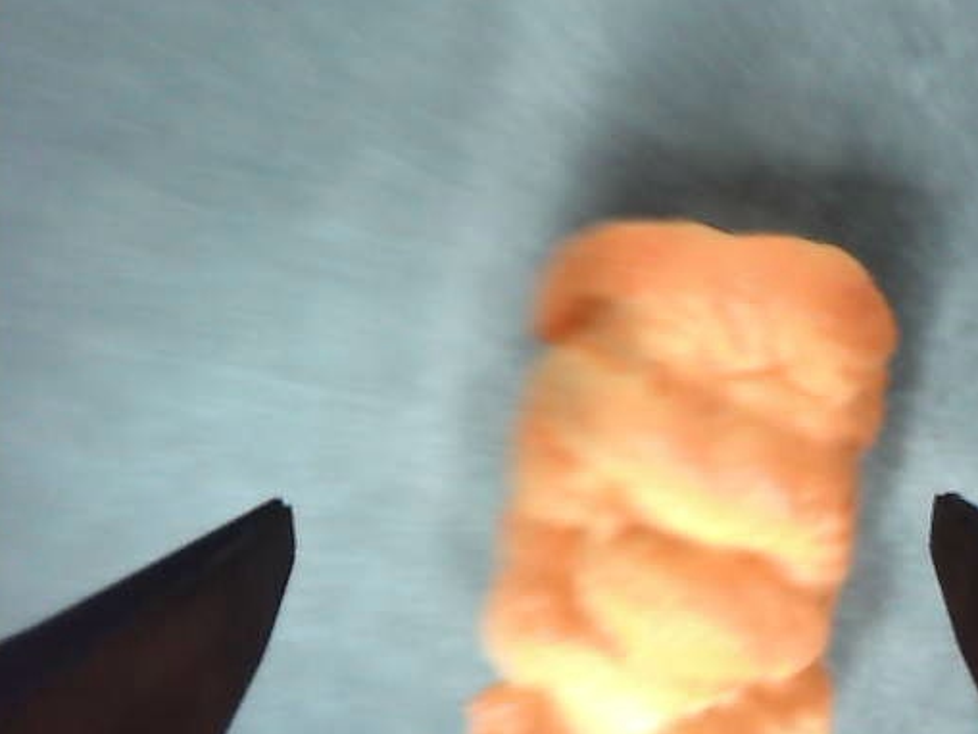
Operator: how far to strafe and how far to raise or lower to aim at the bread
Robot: right by 1cm / up by 0cm
